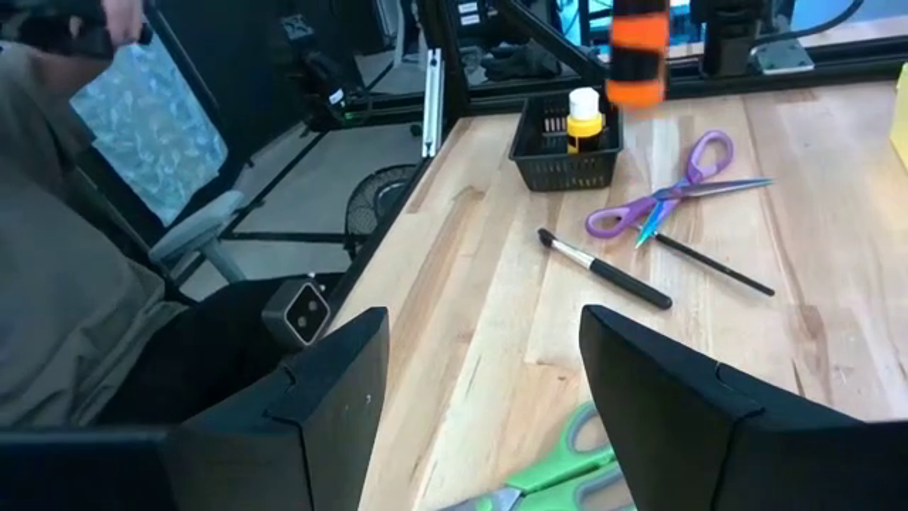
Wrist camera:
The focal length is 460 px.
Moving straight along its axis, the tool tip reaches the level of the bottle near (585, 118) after 36.4 centimeters.
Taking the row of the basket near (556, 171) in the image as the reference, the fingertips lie below it.
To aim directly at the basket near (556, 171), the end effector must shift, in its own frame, down.
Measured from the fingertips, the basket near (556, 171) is 39.1 centimeters away.
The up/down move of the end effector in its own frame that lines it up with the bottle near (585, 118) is 2.0 centimeters up.
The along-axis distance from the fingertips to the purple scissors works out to 32.5 centimeters.
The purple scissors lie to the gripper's right.
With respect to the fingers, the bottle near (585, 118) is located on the right.
